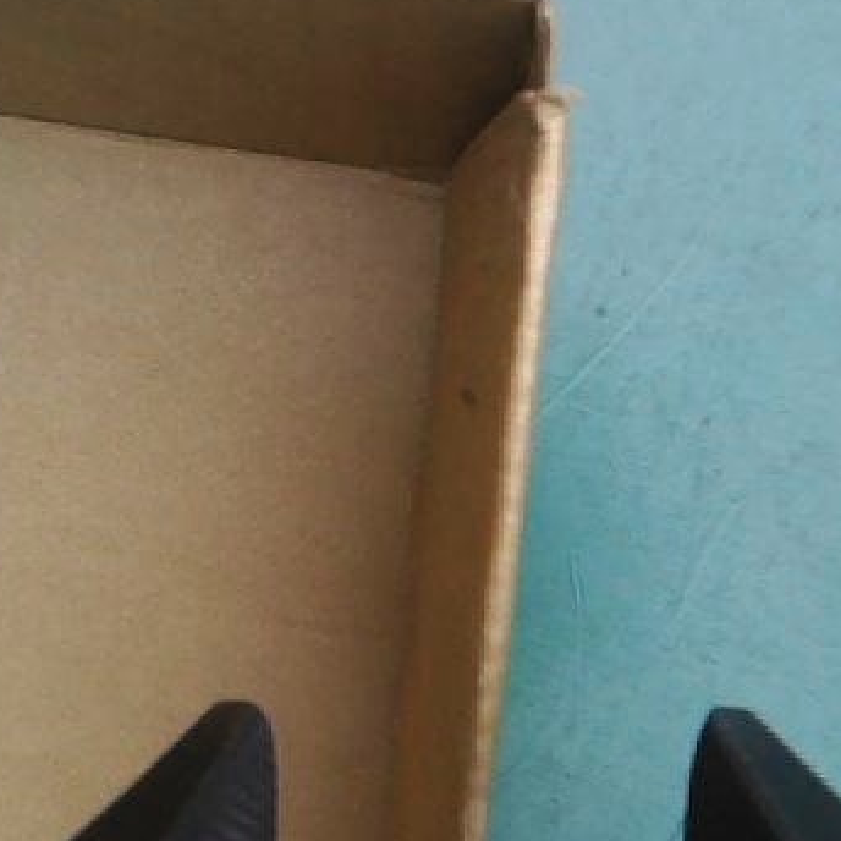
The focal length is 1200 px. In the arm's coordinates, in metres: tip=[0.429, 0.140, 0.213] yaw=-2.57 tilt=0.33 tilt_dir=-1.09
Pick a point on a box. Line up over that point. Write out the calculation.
Box: pixel (121, 267)
Going straight down, the gripper lands at: (454, 608)
Offset right in the picture ≈ -0.067 m
Offset up in the picture ≈ 0.067 m
Picture right, in the arm's axes = (cos(yaw), sin(yaw)) = (cos(-2.57), sin(-2.57)) = (-0.841, -0.541)
Picture up, in the arm's axes = (-sin(yaw), cos(yaw)) = (0.541, -0.841)
Move = offset right × picture right + offset up × picture up = -0.067 × (-0.841, -0.541) + 0.067 × (0.541, -0.841) = (0.093, -0.020) m
Target = tip + move = (0.429, 0.140) + (0.093, -0.020) = (0.522, 0.120) m
Distance to move = √(0.093² + (-0.020)²) = 0.095 m
Already lined up (within 0.02 m)? 0.095 ≥ 0.02, so no
